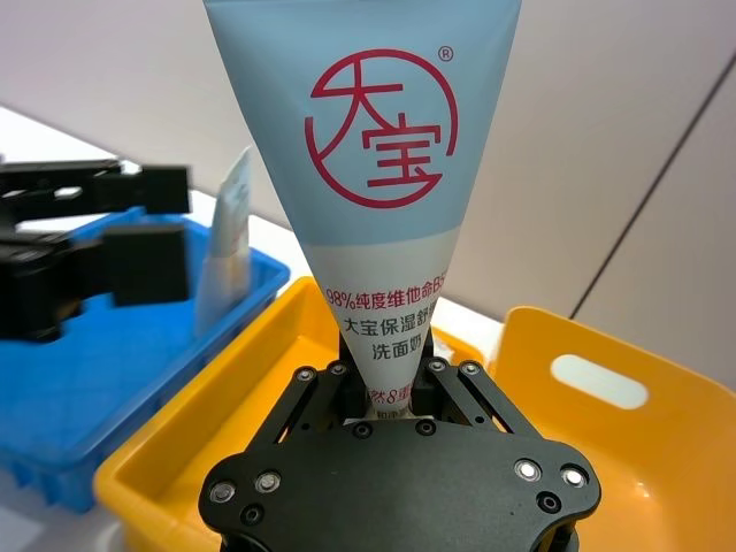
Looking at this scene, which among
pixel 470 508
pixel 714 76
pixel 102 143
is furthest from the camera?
pixel 102 143

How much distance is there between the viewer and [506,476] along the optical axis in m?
0.106

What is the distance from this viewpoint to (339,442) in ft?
0.383

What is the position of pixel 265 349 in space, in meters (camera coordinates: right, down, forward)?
(-0.086, 0.061, 0.369)

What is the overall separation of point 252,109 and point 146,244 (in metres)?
0.070

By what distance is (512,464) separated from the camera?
10.9 cm

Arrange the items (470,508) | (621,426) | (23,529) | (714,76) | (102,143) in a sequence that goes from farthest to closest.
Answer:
(102,143) → (621,426) → (714,76) → (23,529) → (470,508)

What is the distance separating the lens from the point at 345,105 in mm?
104

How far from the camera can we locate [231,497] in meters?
0.104

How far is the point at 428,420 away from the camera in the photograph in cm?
12.3

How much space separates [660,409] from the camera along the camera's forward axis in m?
0.386

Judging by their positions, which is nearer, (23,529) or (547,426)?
(23,529)

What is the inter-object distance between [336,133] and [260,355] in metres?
0.288

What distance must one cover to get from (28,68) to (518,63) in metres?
0.656

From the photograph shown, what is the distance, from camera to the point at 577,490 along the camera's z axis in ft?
0.341

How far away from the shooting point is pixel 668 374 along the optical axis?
0.368 metres

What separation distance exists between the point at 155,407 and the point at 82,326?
159 millimetres

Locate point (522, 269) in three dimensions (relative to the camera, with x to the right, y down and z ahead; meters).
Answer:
(0.167, -0.005, 0.495)

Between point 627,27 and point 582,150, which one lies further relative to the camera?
point 582,150

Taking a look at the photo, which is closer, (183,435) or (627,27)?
(183,435)

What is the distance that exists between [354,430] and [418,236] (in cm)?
5.5

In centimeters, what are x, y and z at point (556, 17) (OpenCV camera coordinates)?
(15.7, -21.7, 37.8)
